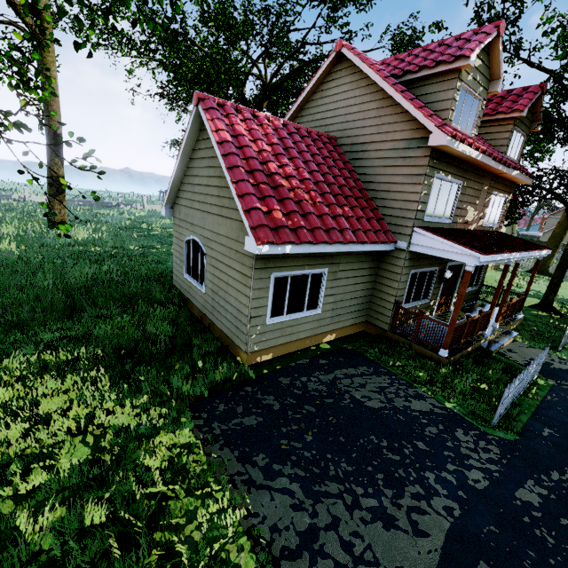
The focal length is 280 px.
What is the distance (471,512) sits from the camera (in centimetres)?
448

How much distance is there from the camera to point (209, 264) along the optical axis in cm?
867

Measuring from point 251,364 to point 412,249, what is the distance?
5.95 metres

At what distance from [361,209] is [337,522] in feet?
25.4

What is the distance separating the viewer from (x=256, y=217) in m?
6.15

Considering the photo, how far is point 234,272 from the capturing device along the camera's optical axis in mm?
7402

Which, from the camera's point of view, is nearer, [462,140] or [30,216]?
[462,140]

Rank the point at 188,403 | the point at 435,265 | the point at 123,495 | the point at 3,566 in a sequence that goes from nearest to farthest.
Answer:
the point at 3,566 < the point at 123,495 < the point at 188,403 < the point at 435,265

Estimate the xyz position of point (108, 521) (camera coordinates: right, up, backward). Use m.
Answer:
(-2.30, -3.11, -3.72)

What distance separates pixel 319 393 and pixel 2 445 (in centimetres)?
565

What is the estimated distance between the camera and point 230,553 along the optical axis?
3.57 meters

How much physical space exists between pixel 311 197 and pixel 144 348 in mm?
5849

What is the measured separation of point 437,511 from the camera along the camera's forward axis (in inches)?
174

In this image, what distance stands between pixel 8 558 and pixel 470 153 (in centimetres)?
1237

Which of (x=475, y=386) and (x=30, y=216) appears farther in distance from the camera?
(x=30, y=216)

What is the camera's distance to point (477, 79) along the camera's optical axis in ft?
27.3

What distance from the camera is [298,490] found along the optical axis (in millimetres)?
4422

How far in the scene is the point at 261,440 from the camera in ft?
17.1

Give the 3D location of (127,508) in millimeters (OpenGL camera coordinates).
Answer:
(-2143, -3077, -3885)

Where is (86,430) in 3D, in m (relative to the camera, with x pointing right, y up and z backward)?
(-3.69, -2.74, -5.30)

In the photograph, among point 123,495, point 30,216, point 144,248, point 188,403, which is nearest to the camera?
point 123,495

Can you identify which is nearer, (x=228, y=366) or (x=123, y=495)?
(x=123, y=495)

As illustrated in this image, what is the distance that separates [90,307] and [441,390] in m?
10.5
